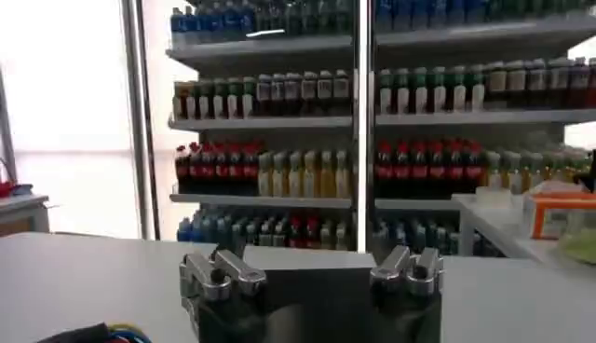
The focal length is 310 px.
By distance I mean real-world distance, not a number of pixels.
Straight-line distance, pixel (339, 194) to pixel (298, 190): 0.188 metres.
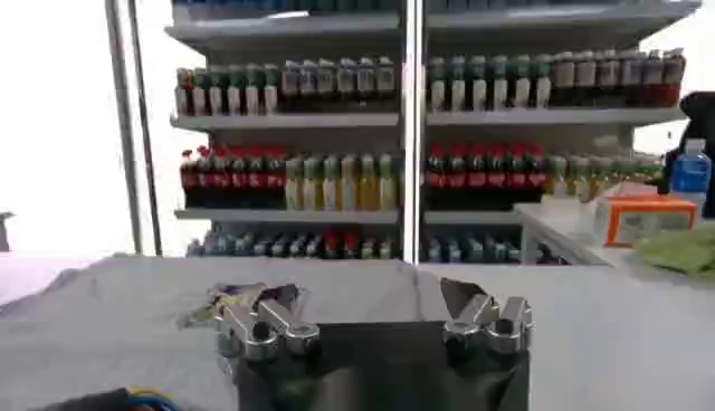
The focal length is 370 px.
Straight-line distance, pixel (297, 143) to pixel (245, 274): 0.947 metres.
